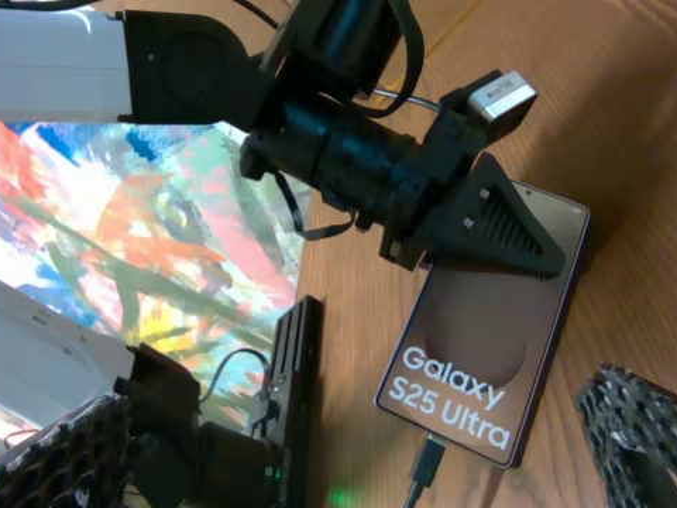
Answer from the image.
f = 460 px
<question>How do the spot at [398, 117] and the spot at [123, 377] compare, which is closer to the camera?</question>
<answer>the spot at [123, 377]</answer>
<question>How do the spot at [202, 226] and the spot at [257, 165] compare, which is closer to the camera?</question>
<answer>the spot at [257, 165]</answer>
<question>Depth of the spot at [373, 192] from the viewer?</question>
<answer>about 0.264 m</answer>
